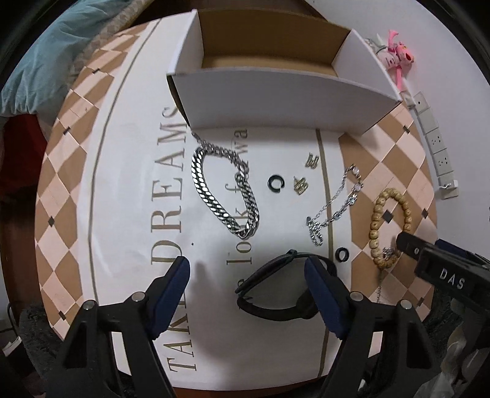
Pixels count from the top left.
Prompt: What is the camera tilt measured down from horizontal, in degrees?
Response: 79°.

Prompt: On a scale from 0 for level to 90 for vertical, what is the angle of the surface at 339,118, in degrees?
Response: 89°.

